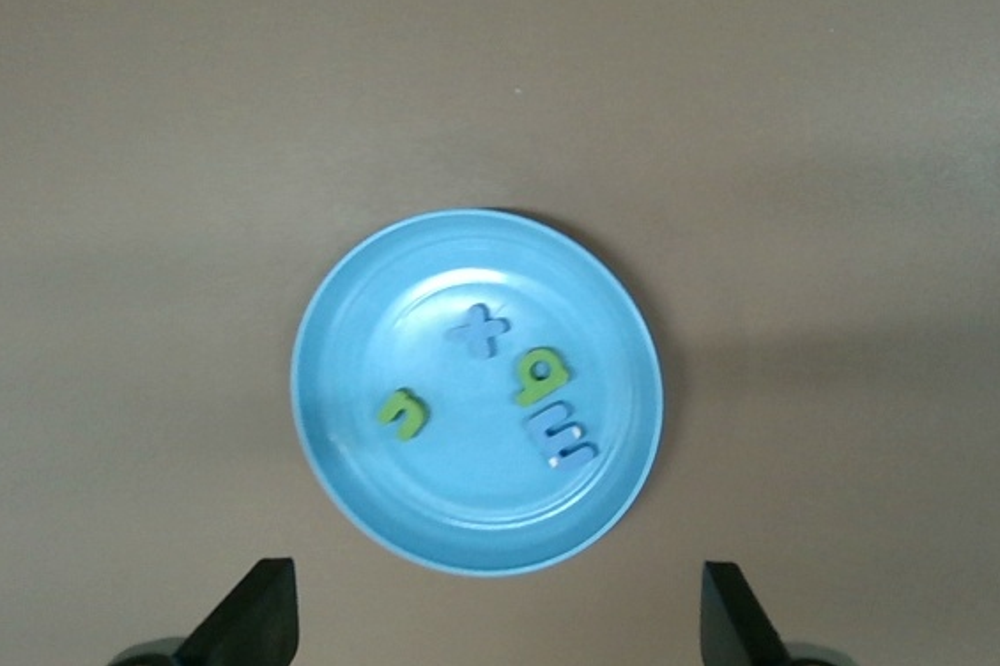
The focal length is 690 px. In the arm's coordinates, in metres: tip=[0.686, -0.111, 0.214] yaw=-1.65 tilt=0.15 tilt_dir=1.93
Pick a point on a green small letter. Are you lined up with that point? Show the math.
Green small letter: at (540, 374)
Spot straight below the gripper: (576, 395)
Error right in the image ≈ -0.019 m
Error up in the image ≈ 0.012 m
Image right, in the arm's axes = (cos(yaw), sin(yaw)) = (cos(-1.65), sin(-1.65)) = (-0.079, -0.997)
Image up, in the arm's axes = (-sin(yaw), cos(yaw)) = (0.997, -0.079)
Move = error right × image right + error up × image up = -0.019 × (-0.079, -0.997) + 0.012 × (0.997, -0.079) = (0.013, 0.018) m
Target = tip + move = (0.686, -0.111) + (0.013, 0.018) = (0.699, -0.093) m
Length of the move = √(0.013² + 0.018²) = 0.022 m
Lined up (within 0.02 m)? 0.022 ≥ 0.02, so no
